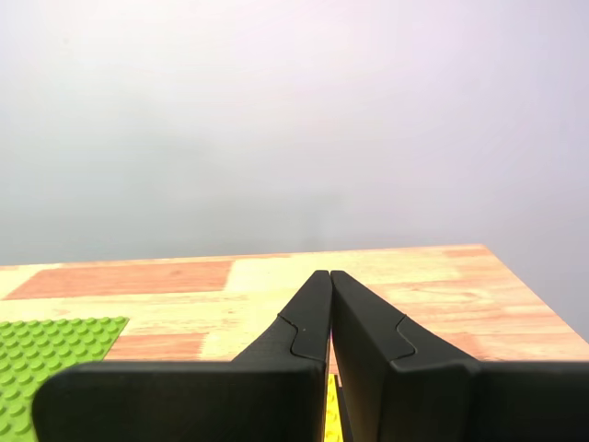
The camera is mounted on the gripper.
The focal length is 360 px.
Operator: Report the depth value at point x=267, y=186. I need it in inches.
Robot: 40.8 in.
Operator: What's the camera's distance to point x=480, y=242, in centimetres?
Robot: 109.1 cm.
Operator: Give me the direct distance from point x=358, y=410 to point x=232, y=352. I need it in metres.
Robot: 0.296 m.
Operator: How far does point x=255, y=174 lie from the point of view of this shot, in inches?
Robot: 40.2 in.
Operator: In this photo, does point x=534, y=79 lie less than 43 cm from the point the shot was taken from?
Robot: Nope.
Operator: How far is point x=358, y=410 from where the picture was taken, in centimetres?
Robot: 7.7 cm.
